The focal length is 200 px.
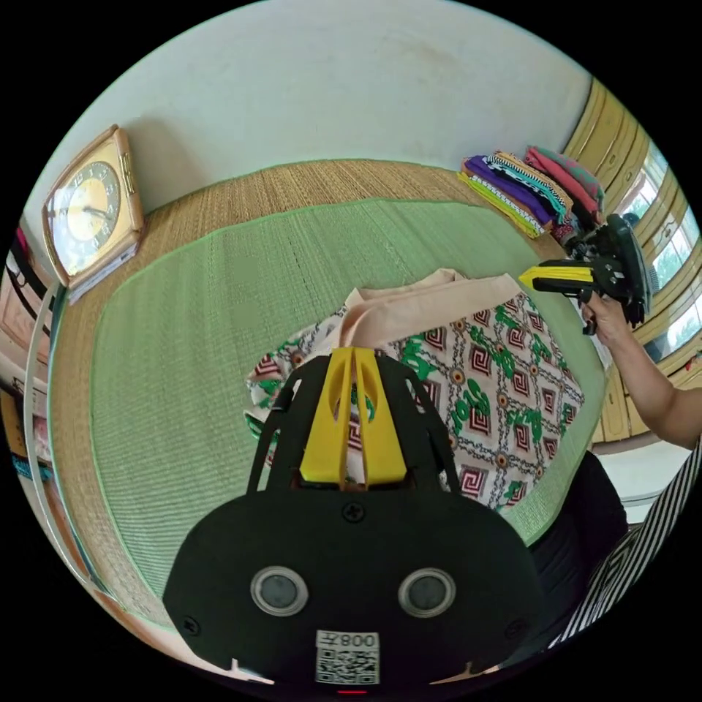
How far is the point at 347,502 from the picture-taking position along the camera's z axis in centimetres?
4.9

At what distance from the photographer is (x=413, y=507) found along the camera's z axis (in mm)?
47

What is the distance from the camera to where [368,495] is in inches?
2.01

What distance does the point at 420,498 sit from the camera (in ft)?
0.162

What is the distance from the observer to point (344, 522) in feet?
0.145

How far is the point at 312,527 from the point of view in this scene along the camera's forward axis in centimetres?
4.3

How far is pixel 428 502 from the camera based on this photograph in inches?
1.89
